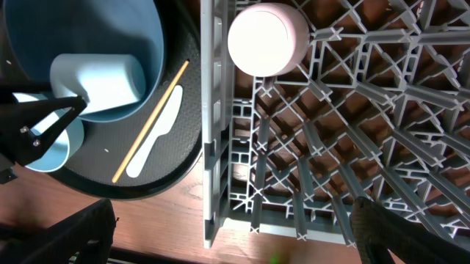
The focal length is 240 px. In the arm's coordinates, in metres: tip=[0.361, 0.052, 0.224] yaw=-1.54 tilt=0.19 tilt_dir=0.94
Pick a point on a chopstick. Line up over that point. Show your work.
Chopstick: at (160, 105)
Spot straight below the gripper: (260, 104)
Offset right in the picture ≈ -0.138 m
Offset up in the picture ≈ -0.007 m
Picture right, in the arm's axes = (cos(yaw), sin(yaw)) = (cos(-1.54), sin(-1.54)) = (0.031, -1.000)
Picture up, in the arm's axes = (-sin(yaw), cos(yaw)) = (1.000, 0.031)
Move = offset right × picture right + offset up × picture up = -0.138 × (0.031, -1.000) + (-0.007) × (1.000, 0.031) = (-0.011, 0.138) m
Goal = tip + move = (0.361, 0.052) + (-0.011, 0.138) = (0.350, 0.190) m
Distance to move = √((-0.011)² + 0.138²) = 0.138 m
Lined up to begin with (within 0.02 m)? 0.138 ≥ 0.02, so no
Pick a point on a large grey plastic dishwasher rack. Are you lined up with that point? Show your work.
Large grey plastic dishwasher rack: at (400, 162)
Spot straight below the gripper: (260, 104)
Offset right in the picture ≈ 0.176 m
Offset up in the picture ≈ -0.063 m
Picture right, in the arm's axes = (cos(yaw), sin(yaw)) = (cos(-1.54), sin(-1.54)) = (0.031, -1.000)
Picture up, in the arm's axes = (-sin(yaw), cos(yaw)) = (1.000, 0.031)
Move = offset right × picture right + offset up × picture up = 0.176 × (0.031, -1.000) + (-0.063) × (1.000, 0.031) = (-0.058, -0.178) m
Goal = tip + move = (0.361, 0.052) + (-0.058, -0.178) = (0.303, -0.126) m
Distance to move = √((-0.058)² + (-0.178)²) = 0.187 m
Lined up (within 0.02 m)? 0.187 ≥ 0.02, so no
